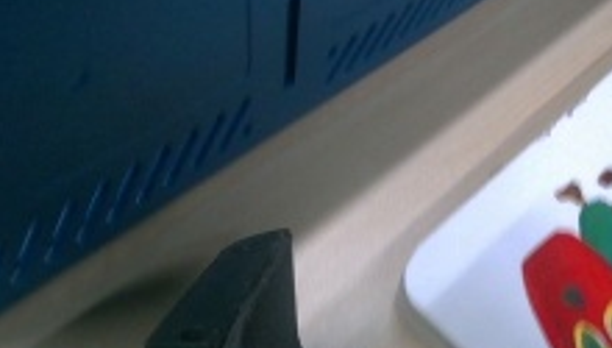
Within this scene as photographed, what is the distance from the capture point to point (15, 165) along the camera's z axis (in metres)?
0.10

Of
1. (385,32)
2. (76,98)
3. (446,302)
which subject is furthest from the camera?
(385,32)

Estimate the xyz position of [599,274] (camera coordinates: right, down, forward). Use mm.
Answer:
(63, 21, 120)

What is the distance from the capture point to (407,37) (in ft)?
0.53

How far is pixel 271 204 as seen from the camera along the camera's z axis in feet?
0.46

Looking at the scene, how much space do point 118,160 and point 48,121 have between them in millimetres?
19

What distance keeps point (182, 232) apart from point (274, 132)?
1.27 inches

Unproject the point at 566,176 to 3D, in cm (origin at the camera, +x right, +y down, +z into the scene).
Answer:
(6.2, 0.0, 13.8)

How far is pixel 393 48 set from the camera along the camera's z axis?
0.16 meters

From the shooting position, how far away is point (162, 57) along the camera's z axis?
0.10 m

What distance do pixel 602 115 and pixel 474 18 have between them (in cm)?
5.1

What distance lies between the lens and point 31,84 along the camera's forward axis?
0.09m

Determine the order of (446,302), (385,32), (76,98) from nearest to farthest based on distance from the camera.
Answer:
(76,98), (446,302), (385,32)

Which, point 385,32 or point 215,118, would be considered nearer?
point 215,118

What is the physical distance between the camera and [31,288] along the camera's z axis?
124 millimetres

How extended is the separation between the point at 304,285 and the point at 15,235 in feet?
0.18

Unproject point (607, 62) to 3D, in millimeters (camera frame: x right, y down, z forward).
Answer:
(91, -34, 174)

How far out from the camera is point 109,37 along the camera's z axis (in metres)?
0.10

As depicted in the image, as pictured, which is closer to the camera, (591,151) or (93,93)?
(93,93)

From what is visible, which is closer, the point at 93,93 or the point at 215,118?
the point at 93,93

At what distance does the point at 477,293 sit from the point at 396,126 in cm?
5.1

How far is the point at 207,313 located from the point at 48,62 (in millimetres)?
42

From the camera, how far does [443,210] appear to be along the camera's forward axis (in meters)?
0.14
